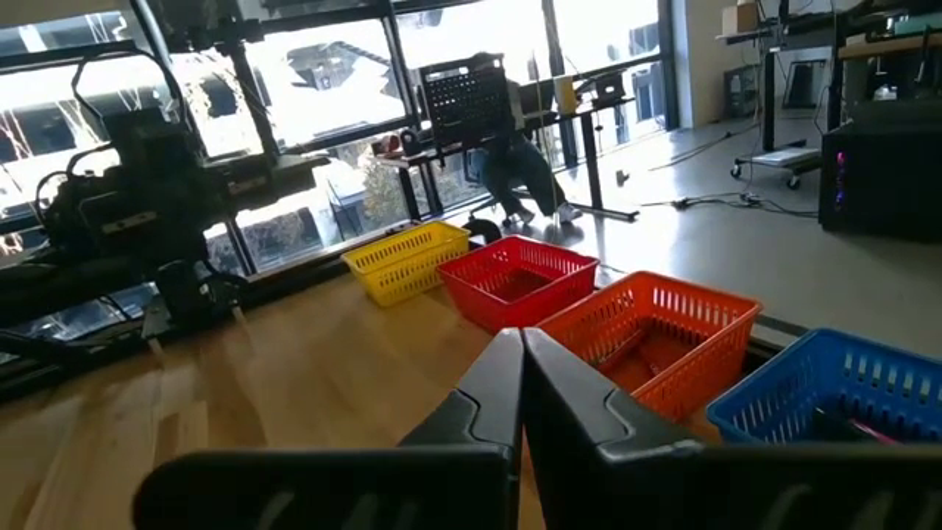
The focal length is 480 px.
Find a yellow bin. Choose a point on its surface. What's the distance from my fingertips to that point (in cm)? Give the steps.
Where the fingertips would meet: at (526, 347), depth ≈ 10.9 cm
Yellow bin: at (393, 265), depth ≈ 58.5 cm
Ahead = object depth - fingertip depth = 58.5 - 10.9 = 47.6 cm
Right of the fingertips ≈ -11.6 cm
Down from the fingertips ≈ -1.8 cm
Total distance = √(ahead² + right² + down²) = √(47.6² + (-11.6)² + (-1.8)²) = 49.0 cm
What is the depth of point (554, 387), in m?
0.07
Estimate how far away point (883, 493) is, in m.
0.04
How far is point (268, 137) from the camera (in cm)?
144.7
